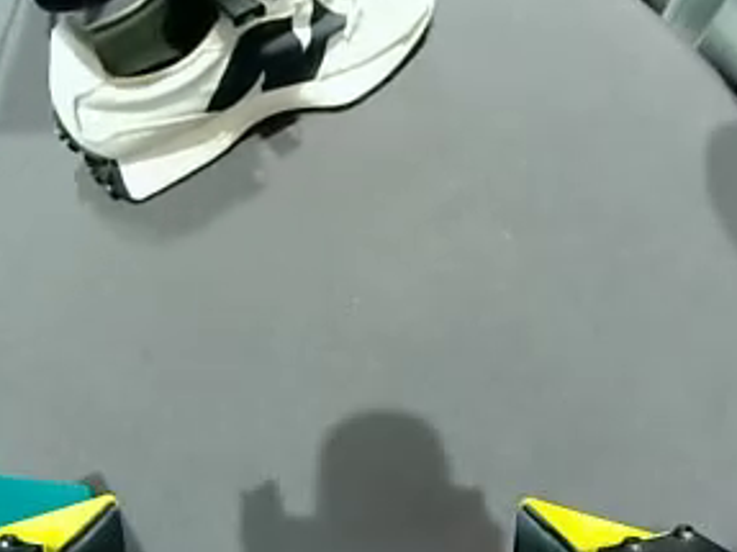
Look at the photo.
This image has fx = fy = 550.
Query: what is distance of pixel (160, 478) to the camera
Measure in cm. Roughly is fine.
Result: 27
Query: is pixel (543, 150) more distant from the lens than pixel (404, 432)
Result: yes
Query: What is the distance between the camera and pixel (139, 293) (cm)? Roughly is fine.
Result: 31
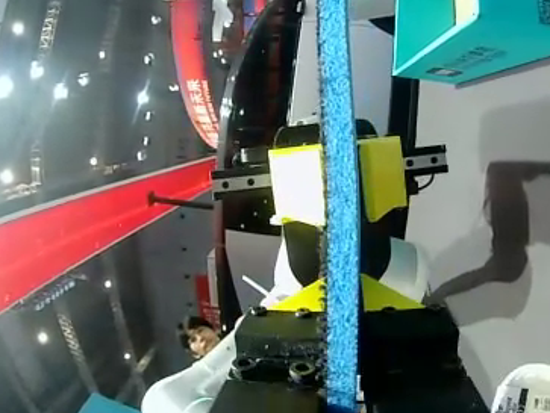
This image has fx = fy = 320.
Query: what is distance of pixel (382, 260) to the camera
Measure in cm. Roughly is fine.
Result: 20
Query: is pixel (379, 103) more distant from the lens than pixel (140, 283)
Result: no
Query: What is the distance between the camera and pixel (221, 29) (cm)? Roughly is fine.
Result: 572
